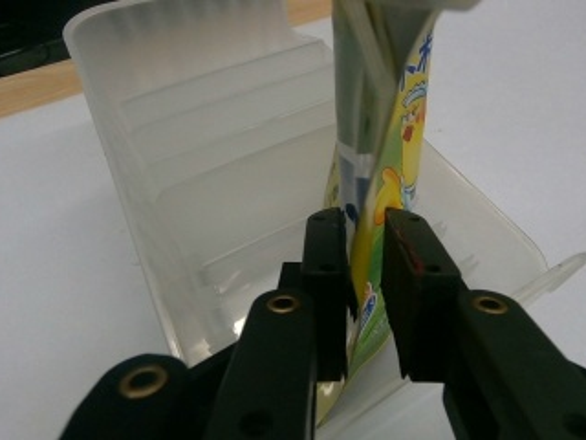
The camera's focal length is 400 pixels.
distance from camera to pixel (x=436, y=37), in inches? 14.0
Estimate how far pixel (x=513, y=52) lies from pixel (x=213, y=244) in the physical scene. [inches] 12.3
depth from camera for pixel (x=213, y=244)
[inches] 8.8
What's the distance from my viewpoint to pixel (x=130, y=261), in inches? 9.2
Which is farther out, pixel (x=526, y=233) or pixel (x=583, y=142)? pixel (x=583, y=142)
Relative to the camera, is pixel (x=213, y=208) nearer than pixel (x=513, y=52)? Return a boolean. true
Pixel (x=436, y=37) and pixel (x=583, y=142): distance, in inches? 6.4
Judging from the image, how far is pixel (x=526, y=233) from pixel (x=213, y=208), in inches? 7.2
